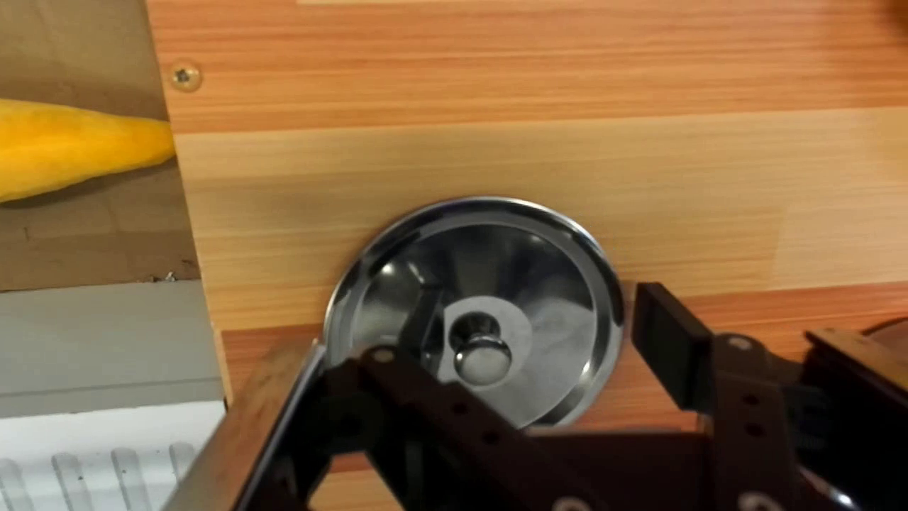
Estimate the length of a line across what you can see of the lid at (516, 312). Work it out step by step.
Real span ≈ 9.4 cm
Opposite edges: (353, 260), (620, 345)
Span in the image = √((620 - 353)² + (345 - 260)²) = 280 px
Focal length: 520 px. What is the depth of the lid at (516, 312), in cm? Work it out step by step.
Depth = focal length · real span / span in the image = 520 · 9.4 / 280 = 17.5 cm
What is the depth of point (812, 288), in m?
0.18
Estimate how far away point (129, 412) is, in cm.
17.3
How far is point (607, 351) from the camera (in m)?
0.18
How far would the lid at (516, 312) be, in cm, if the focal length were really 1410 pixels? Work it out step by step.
Depth = focal length · real span / span in the image = 1410 · 9.4 / 280 = 47.3 cm
